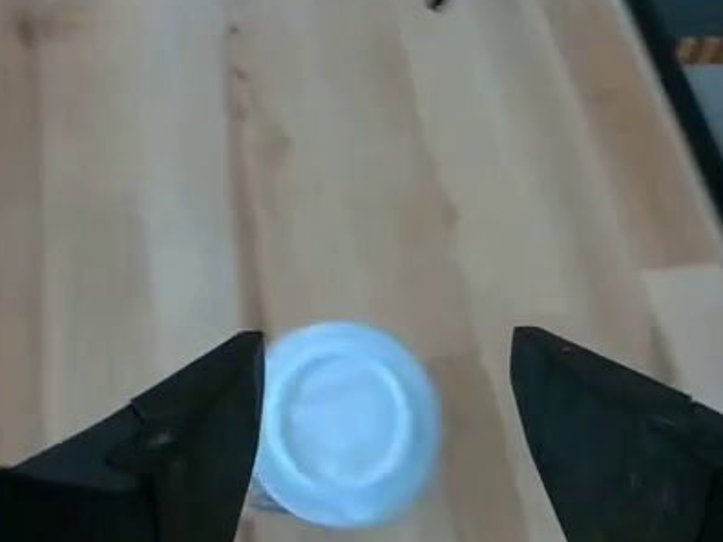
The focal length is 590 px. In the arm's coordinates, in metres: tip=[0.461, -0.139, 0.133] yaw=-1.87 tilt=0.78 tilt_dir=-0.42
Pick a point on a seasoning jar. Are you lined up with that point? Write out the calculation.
Seasoning jar: at (335, 420)
Spot straight below the gripper: (360, 384)
Offset right in the image ≈ -0.006 m
Offset up in the image ≈ -0.008 m
Image right, in the arm's axes = (cos(yaw), sin(yaw)) = (cos(-1.87), sin(-1.87)) = (-0.295, -0.956)
Image up, in the arm's axes = (-sin(yaw), cos(yaw)) = (0.956, -0.295)
Move = offset right × image right + offset up × image up = -0.006 × (-0.295, -0.956) + (-0.008) × (0.956, -0.295) = (-0.006, 0.008) m
New position = tip + move = (0.461, -0.139) + (-0.006, 0.008) = (0.455, -0.131) m
Distance to move = √((-0.006)² + 0.008²) = 0.010 m
Lined up (within 0.02 m)? 0.010 < 0.02, so yes
